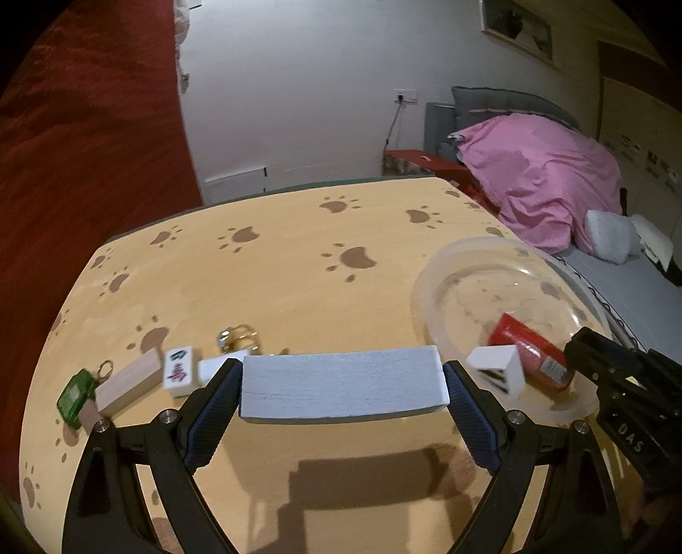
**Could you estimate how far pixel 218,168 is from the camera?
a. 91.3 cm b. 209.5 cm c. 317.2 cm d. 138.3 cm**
d

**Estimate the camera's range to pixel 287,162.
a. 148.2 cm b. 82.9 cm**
a

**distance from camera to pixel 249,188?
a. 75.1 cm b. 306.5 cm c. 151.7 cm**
c

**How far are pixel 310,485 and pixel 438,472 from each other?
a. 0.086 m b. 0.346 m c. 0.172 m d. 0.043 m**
a

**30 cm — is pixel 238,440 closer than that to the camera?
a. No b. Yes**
b

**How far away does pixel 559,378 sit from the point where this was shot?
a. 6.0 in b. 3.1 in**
a

